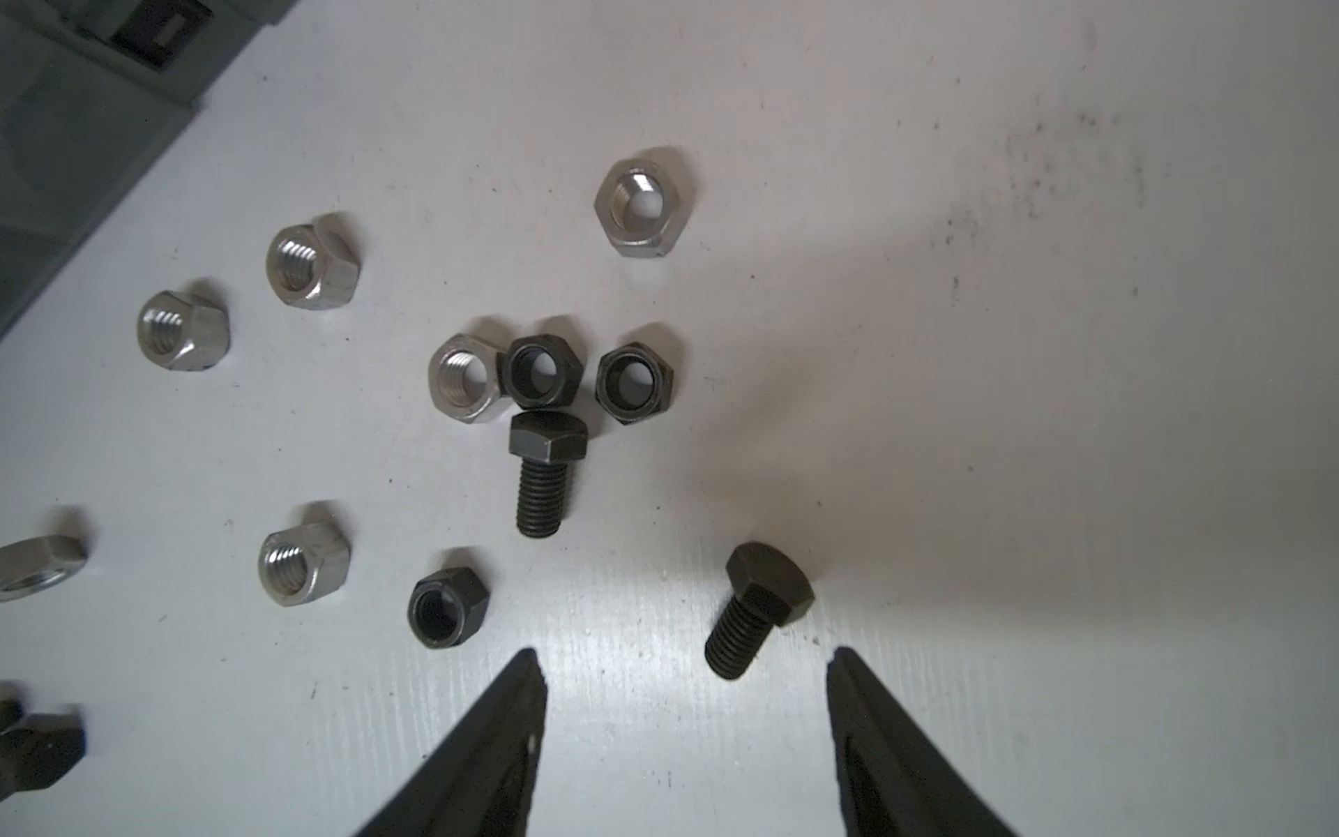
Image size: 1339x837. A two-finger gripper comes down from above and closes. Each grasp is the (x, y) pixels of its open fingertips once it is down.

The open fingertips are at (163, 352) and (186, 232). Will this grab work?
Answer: No

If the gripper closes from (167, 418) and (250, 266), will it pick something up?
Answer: Yes

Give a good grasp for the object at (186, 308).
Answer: [[187, 401], [201, 262]]

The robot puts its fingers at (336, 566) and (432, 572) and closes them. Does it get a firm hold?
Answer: No

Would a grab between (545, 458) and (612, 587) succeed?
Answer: No

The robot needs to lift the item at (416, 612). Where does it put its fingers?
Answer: [[427, 538], [489, 663]]

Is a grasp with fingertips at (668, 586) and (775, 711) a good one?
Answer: Yes

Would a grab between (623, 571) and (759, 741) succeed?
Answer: No

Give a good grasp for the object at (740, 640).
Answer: [[689, 541], [799, 668]]

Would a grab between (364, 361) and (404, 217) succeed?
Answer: No

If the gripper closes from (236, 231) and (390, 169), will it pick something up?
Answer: No

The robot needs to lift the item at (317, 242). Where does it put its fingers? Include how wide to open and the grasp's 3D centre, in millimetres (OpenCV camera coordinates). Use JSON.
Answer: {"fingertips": [[306, 341], [340, 198]], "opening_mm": 49, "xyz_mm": [-126, -46, 165]}

